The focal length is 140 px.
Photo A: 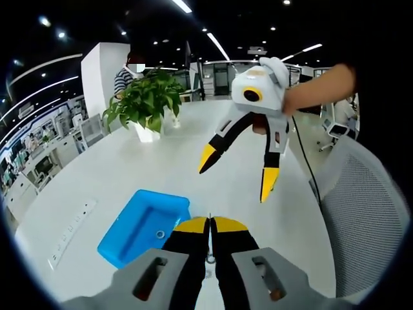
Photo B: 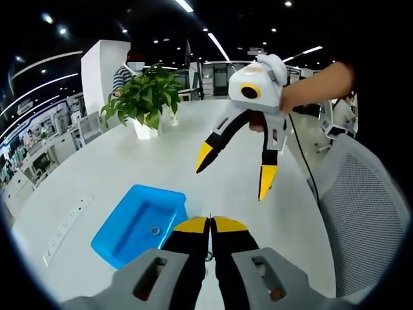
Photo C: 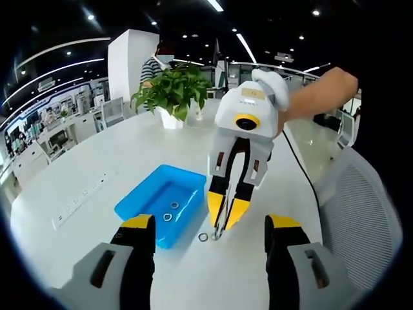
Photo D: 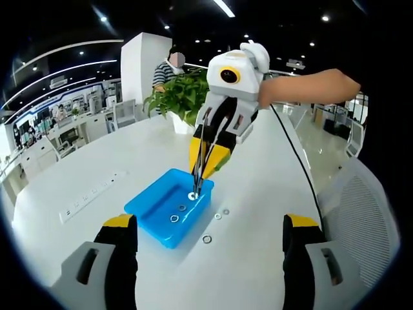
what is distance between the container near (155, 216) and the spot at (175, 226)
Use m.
Around 0.05 m.
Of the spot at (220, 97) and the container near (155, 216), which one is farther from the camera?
The container near (155, 216).
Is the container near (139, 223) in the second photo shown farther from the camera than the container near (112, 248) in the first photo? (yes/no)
Yes.
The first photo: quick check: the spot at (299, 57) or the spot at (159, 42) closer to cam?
The spot at (159, 42).
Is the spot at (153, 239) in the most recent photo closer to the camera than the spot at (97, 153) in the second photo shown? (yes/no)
Yes.
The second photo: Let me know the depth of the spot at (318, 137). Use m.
Around 2.32 m.
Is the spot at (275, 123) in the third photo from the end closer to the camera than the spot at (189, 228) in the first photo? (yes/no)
No.
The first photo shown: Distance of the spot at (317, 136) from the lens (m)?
Around 2.27 m.
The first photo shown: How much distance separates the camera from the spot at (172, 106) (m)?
Around 0.52 m.
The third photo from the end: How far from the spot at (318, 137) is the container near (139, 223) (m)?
Around 3.37 m.
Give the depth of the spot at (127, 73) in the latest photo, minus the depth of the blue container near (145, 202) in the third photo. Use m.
2.26 m.
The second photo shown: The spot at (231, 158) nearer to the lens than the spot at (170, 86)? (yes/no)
Yes.
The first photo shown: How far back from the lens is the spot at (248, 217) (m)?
Around 0.24 m.
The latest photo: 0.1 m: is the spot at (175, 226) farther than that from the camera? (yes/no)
Yes.
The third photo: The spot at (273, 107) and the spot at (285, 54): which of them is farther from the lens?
The spot at (285, 54).
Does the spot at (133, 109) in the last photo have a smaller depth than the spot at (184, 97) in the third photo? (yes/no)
No.
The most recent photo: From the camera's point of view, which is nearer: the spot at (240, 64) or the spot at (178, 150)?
The spot at (240, 64).
